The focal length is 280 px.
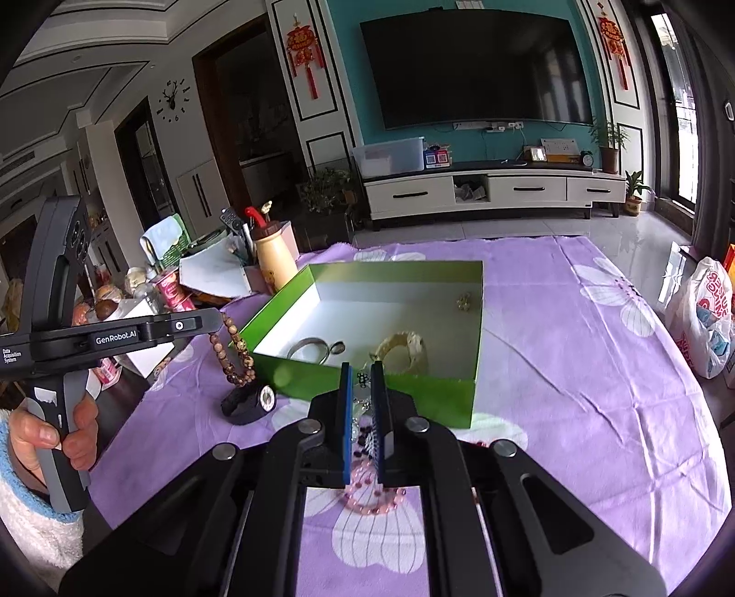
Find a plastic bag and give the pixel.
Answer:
(703, 316)

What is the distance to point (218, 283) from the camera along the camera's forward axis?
0.521 m

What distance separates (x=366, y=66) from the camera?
62.53 inches

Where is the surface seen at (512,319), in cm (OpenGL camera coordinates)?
(20.1, -2.8, -34.4)

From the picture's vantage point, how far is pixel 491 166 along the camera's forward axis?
5.312 feet

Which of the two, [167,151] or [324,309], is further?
[167,151]

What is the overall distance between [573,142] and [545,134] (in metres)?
0.254

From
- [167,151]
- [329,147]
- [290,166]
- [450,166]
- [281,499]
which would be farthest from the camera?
[290,166]

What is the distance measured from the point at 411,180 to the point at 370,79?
2.953ft

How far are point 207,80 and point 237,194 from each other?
51.80 inches

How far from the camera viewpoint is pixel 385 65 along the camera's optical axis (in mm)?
1527

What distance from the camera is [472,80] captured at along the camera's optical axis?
1454 mm

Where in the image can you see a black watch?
(251,404)

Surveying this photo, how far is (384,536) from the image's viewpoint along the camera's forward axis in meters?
0.165

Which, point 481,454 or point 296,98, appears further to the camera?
point 296,98

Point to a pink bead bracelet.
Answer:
[372, 503]

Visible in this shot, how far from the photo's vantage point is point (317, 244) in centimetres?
196.6

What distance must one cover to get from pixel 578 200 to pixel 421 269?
1.939 m

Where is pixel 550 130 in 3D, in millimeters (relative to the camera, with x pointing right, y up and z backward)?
(1408, 1269, -1506)

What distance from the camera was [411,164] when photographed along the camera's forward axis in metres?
1.728
